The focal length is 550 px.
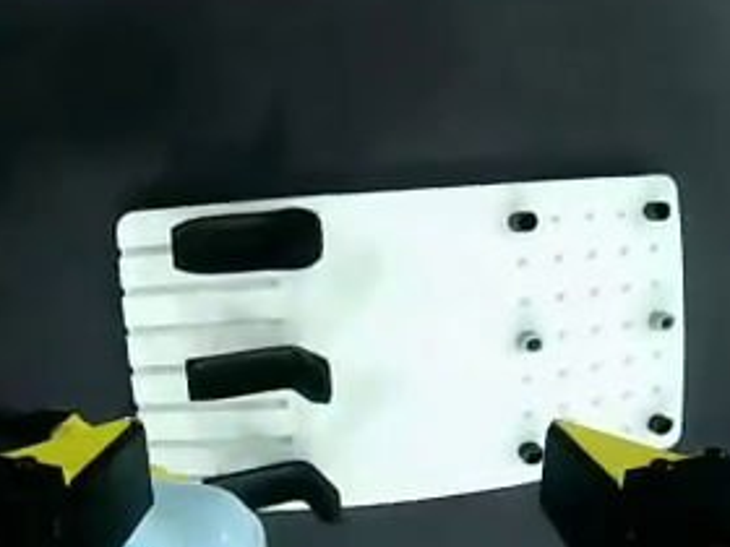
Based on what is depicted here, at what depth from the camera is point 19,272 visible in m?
0.258

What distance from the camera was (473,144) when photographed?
0.886 ft

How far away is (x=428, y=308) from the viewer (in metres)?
0.264

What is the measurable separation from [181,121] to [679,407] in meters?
0.316

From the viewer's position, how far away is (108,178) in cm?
26.0

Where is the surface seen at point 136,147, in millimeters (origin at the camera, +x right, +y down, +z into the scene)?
(-117, -63, 260)

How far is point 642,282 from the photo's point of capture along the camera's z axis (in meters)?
0.270

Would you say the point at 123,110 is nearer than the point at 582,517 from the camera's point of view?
No

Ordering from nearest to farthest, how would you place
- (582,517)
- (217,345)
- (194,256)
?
(582,517)
(194,256)
(217,345)

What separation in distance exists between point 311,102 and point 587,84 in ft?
0.493

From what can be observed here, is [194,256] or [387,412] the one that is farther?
[387,412]

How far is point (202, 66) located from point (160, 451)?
0.652 feet

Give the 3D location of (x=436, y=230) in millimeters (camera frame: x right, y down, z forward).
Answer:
(34, -21, 263)

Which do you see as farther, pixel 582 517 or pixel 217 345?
pixel 217 345

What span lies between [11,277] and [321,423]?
0.185m

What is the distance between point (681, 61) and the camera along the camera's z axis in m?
0.275

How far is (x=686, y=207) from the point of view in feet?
0.912

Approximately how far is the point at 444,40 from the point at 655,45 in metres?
0.132

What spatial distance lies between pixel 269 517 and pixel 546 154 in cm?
23.9

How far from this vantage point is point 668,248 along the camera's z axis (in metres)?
0.271

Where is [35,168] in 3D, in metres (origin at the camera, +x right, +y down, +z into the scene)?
(-0.178, -0.055, 0.256)

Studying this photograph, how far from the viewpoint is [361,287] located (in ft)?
0.858

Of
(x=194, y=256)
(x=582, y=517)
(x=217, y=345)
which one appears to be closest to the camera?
(x=582, y=517)
